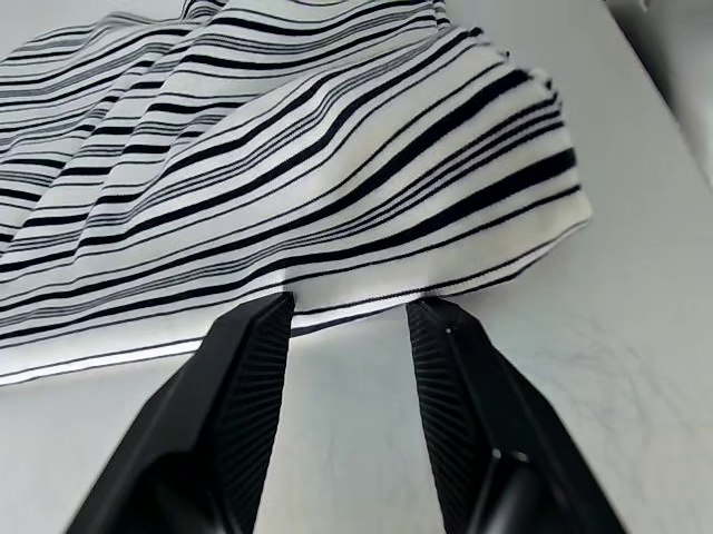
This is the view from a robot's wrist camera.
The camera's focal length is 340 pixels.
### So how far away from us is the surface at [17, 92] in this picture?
8.5 in.

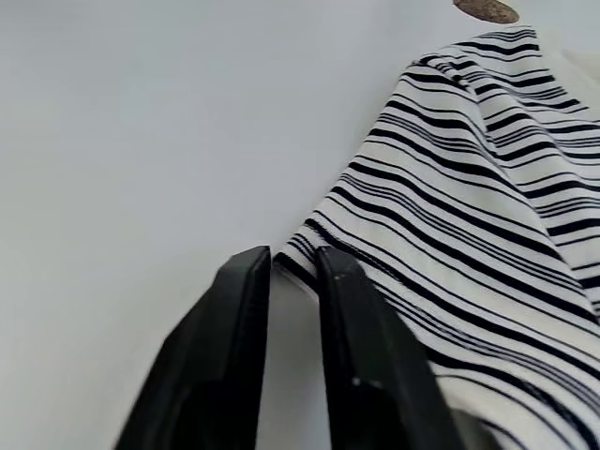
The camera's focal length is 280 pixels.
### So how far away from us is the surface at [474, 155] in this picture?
4.9 in.

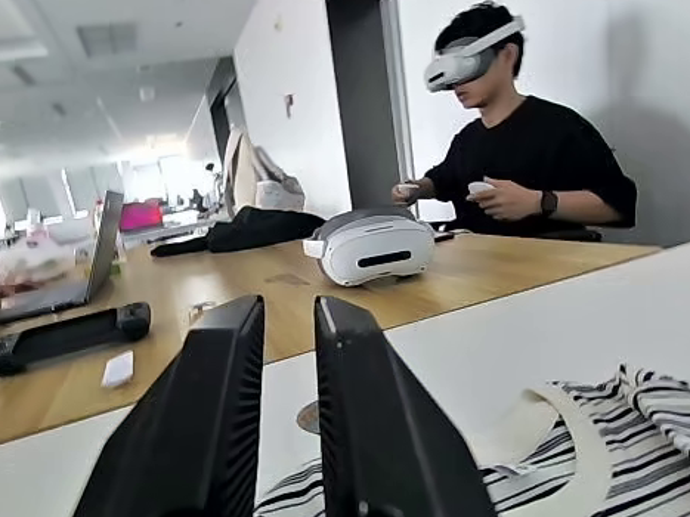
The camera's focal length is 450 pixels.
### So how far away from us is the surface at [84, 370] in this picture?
18.8 in.

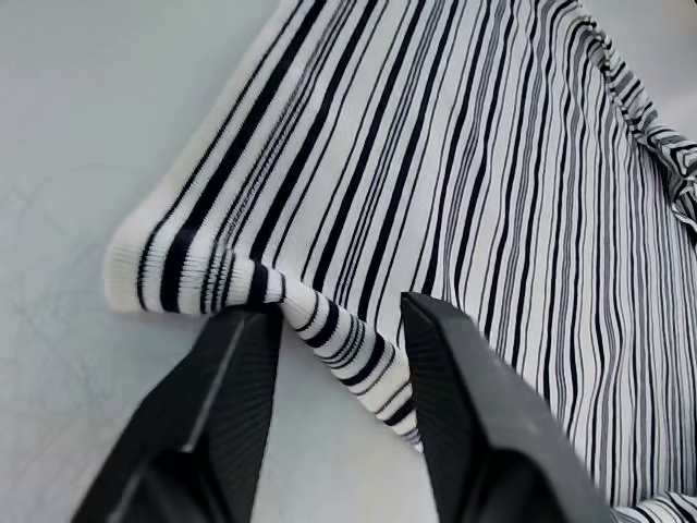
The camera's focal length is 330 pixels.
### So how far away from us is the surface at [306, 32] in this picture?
4.9 in.

